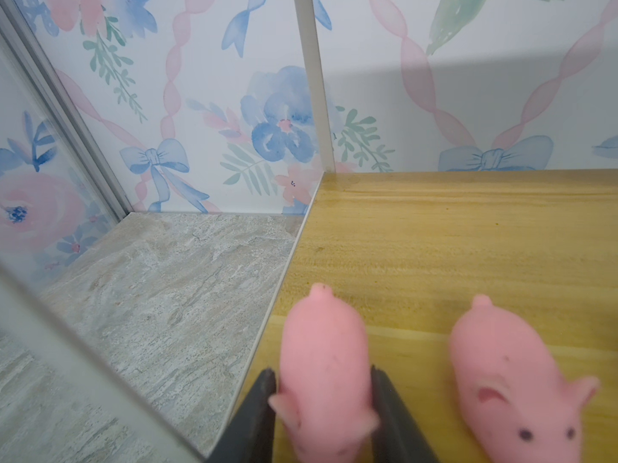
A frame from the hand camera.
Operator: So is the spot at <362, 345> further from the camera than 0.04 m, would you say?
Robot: yes
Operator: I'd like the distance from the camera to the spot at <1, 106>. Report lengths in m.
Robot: 0.449 m
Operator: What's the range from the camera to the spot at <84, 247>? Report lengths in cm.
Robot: 57.9 cm
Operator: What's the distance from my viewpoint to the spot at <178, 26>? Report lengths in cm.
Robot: 40.1 cm
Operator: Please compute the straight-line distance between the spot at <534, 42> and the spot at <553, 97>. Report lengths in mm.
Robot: 70 mm
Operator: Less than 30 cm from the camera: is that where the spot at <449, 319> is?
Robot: yes
